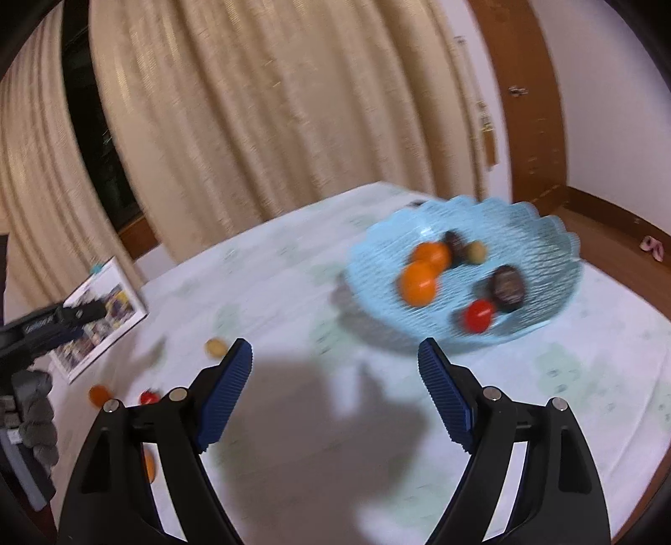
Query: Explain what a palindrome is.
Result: A palindrome is a word or phrase that reads the same forwards and backwards.
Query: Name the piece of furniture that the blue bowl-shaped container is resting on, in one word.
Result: Table
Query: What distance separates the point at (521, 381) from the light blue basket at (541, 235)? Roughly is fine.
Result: 15 cm
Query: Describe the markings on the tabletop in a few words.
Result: Faint pale green patches on white
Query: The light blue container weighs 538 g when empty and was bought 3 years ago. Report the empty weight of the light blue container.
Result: The light blue container weighs 538 g when empty.
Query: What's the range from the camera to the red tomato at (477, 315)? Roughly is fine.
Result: 17 cm
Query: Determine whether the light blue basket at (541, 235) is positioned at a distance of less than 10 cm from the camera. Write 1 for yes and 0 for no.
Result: 0
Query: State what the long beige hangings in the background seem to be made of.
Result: They seem to be made of fabric.
